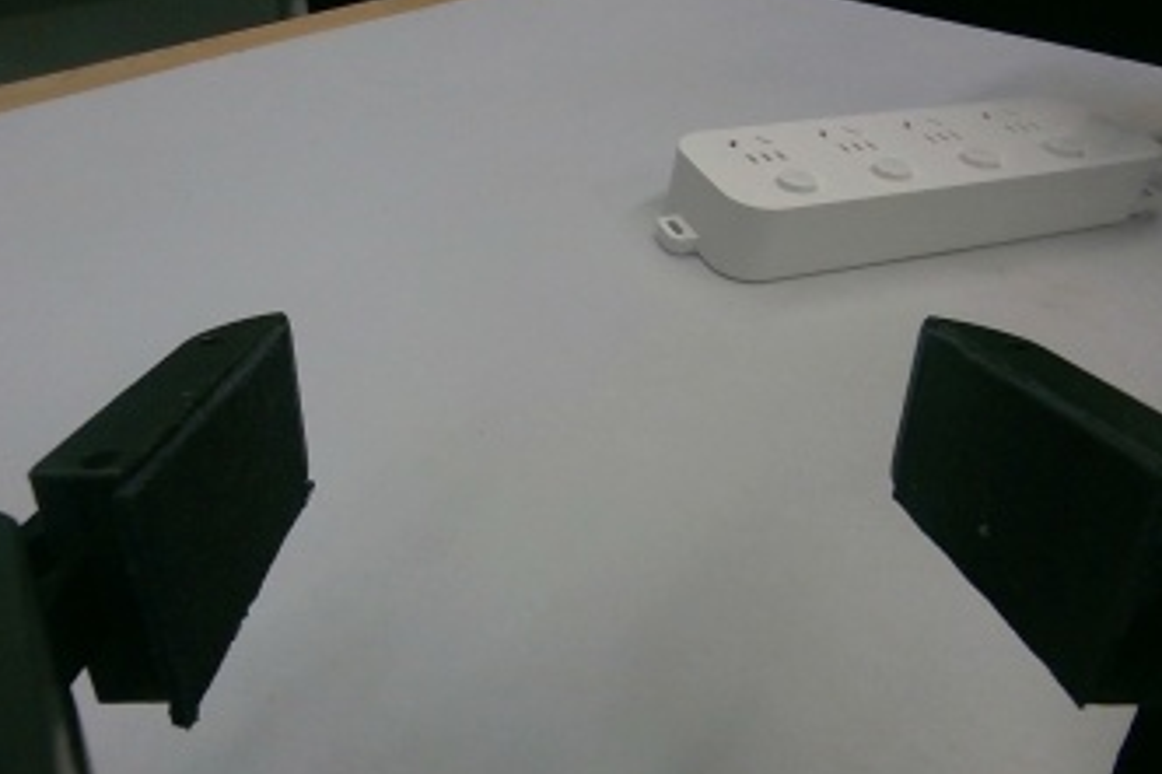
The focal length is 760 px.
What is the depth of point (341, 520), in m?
0.20
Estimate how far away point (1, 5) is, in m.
1.73
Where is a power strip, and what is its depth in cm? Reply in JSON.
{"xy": [806, 197], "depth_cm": 27.7}
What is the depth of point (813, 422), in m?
0.23
